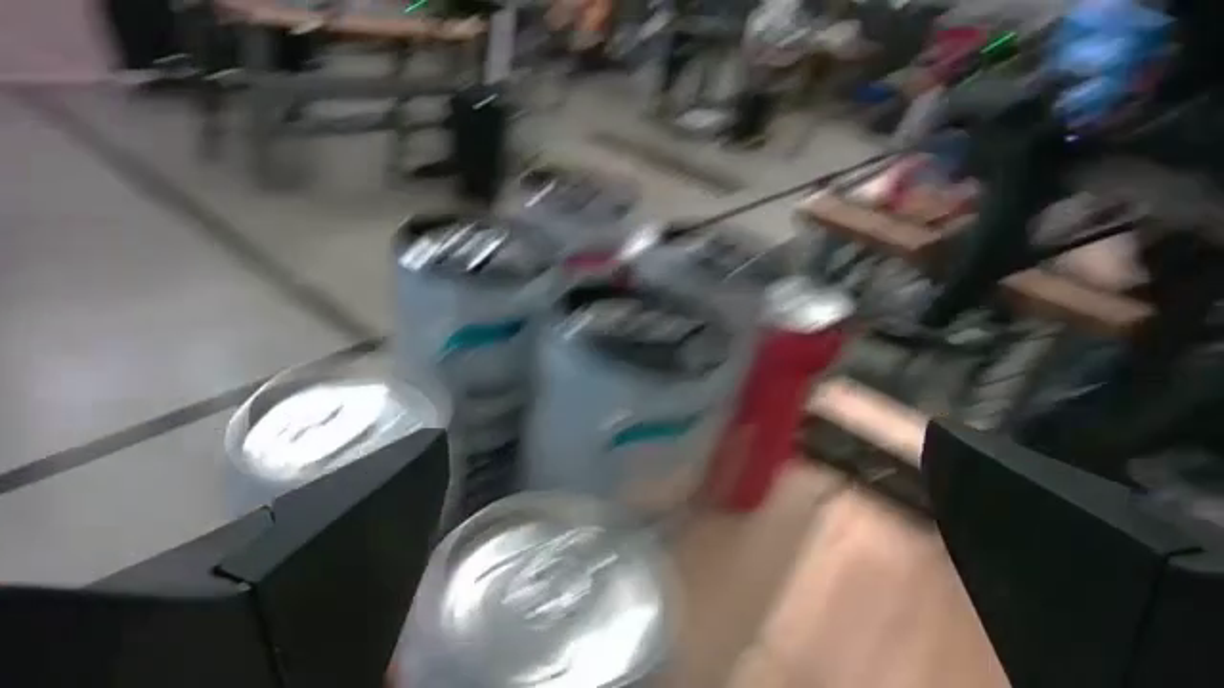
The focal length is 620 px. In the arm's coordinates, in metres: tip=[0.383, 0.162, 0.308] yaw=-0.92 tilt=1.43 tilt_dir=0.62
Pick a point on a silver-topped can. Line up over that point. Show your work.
Silver-topped can: at (546, 591)
Where the gripper would land: (613, 656)
Offset right in the picture ≈ -0.016 m
Offset up in the picture ≈ 0.011 m
Picture right, in the arm's axes = (cos(yaw), sin(yaw)) = (cos(-0.92), sin(-0.92)) = (0.606, -0.796)
Picture up, in the arm's axes = (-sin(yaw), cos(yaw)) = (0.796, 0.606)
Move = offset right × picture right + offset up × picture up = -0.016 × (0.606, -0.796) + 0.011 × (0.796, 0.606) = (-0.001, 0.019) m
Goal = tip + move = (0.383, 0.162) + (-0.001, 0.019) = (0.382, 0.181) m
Distance to move = √((-0.001)² + 0.019²) = 0.019 m
Lined up to begin with (within 0.02 m)? 0.019 < 0.02, so yes
